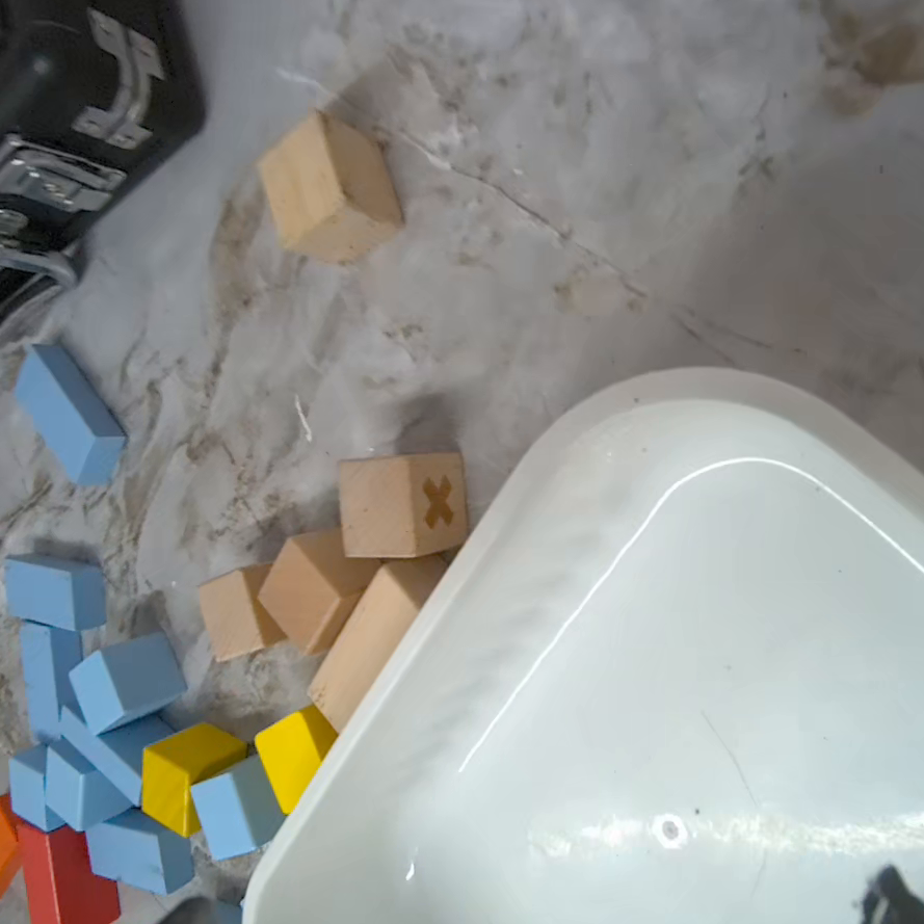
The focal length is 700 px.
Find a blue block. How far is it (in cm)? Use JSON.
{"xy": [76, 424], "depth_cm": 31.6}
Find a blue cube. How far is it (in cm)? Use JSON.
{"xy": [139, 853], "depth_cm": 33.6}
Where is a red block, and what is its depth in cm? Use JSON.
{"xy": [76, 900], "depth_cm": 35.8}
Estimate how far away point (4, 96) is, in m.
0.232
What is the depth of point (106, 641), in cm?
35.2
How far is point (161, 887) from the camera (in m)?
0.332
